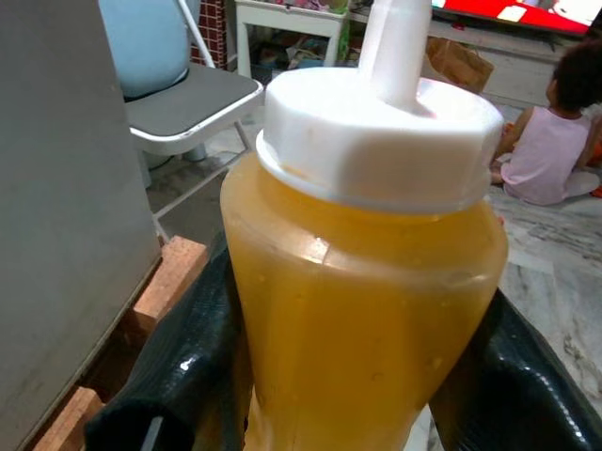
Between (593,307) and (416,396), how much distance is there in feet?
4.341

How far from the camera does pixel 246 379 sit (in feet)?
0.221

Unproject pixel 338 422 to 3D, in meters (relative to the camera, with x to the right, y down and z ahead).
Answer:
(0.007, 0.037, 0.068)

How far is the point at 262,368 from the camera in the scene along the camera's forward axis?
6.5cm

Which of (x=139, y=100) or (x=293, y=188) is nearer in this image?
(x=293, y=188)

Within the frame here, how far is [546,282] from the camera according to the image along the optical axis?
1.128 metres

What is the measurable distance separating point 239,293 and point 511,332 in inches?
1.77

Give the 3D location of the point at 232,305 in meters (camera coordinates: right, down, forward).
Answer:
(-0.011, 0.014, 0.062)

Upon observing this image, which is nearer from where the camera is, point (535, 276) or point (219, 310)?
point (219, 310)

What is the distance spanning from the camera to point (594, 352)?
972 mm

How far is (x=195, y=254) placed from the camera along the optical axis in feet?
2.799

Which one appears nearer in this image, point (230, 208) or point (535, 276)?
point (230, 208)

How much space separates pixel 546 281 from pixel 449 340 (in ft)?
4.277

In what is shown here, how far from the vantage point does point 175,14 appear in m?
0.948

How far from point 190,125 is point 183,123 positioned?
0.056ft

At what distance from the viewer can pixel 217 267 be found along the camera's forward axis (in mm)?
68

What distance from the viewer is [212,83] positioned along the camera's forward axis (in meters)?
0.980
